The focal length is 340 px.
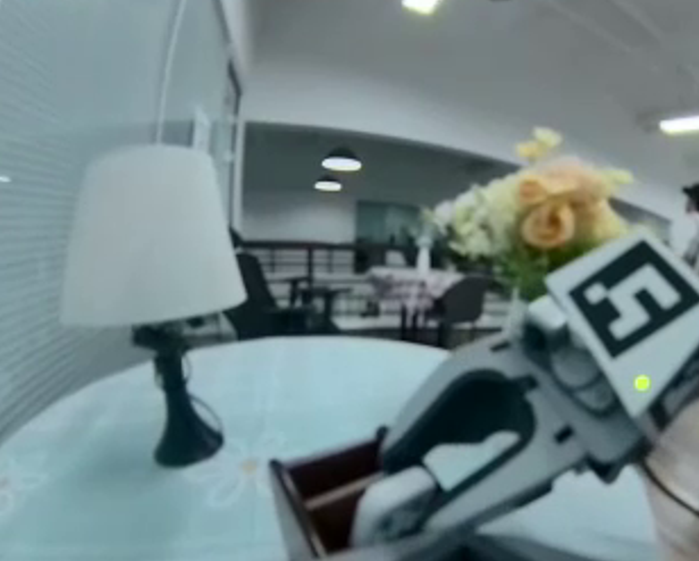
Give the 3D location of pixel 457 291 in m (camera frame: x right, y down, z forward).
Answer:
(0.851, 0.072, 2.676)

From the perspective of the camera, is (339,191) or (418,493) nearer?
(418,493)

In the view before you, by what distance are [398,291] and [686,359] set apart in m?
2.830

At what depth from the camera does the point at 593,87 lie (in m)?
3.437

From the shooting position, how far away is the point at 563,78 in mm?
3417

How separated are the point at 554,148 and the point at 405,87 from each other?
358.0 centimetres

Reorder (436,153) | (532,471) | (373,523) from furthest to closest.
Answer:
(436,153) > (373,523) > (532,471)

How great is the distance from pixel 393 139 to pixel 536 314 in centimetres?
371.2

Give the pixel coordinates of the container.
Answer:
(323,496)

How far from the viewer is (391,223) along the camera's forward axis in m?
4.902

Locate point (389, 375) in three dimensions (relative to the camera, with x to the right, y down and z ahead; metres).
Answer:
(0.075, 0.191, 0.677)

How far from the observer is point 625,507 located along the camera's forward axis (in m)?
0.245

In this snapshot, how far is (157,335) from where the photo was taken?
1.318ft

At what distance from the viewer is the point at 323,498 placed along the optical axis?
0.202 metres

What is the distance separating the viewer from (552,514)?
26.2cm

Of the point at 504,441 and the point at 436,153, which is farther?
the point at 436,153

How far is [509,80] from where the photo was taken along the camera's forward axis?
3418 millimetres

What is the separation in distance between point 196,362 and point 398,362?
0.460 metres
